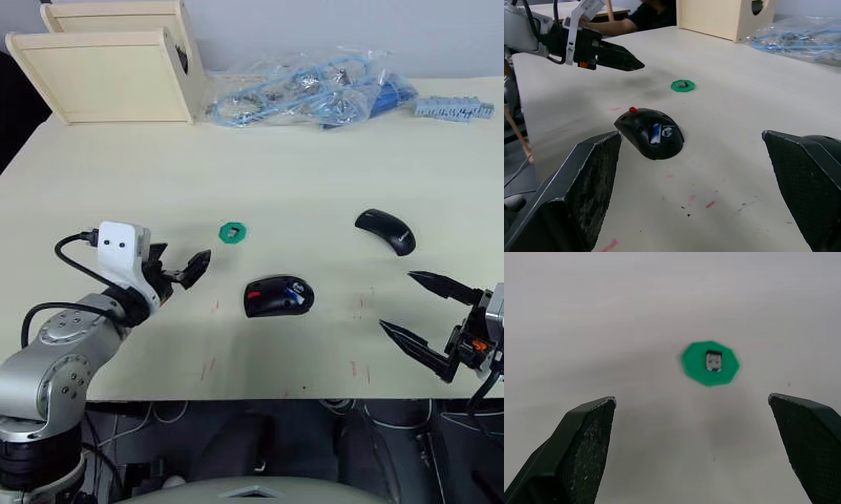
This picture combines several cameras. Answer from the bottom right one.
How wide do my fingers need to spread to hold the green disc located at 694,363? (Unit: metres)
Answer: Roughly 0.049 meters.
Compute the depth of the green disc located at 694,363 in camera coordinates. (Unit: metres)
Answer: Roughly 0.197 meters.
